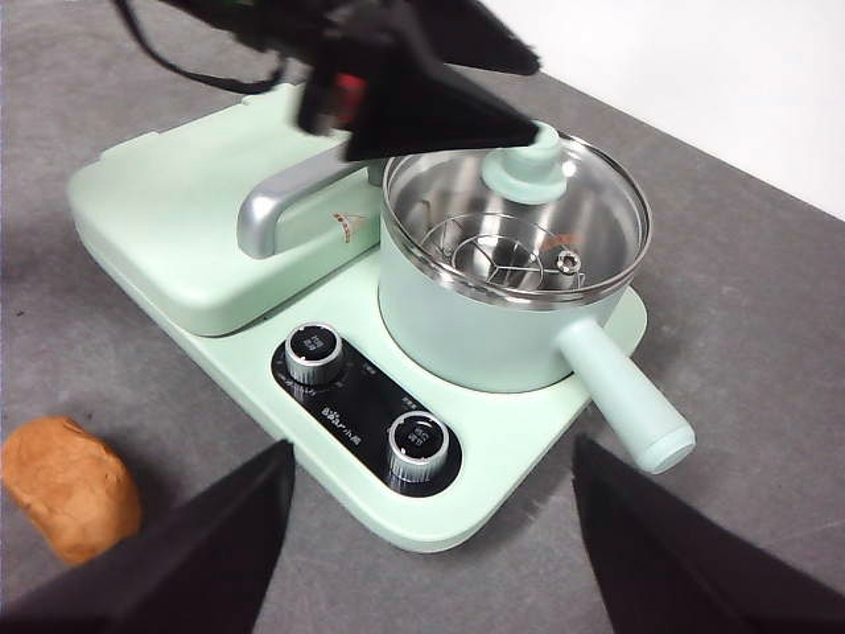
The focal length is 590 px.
Operator: remaining fingertip advance to the knob at (417, 436)?
A: 25 cm
B: 17 cm
Robot: B
Operator: The lid at (541, 225) — how far ahead of the fingertips along the approach axis?
A: 28 cm
B: 39 cm
Robot: A
Operator: Relative to where the hand is now, is the lid at (541, 225) left or right?
A: right
B: left
Robot: A
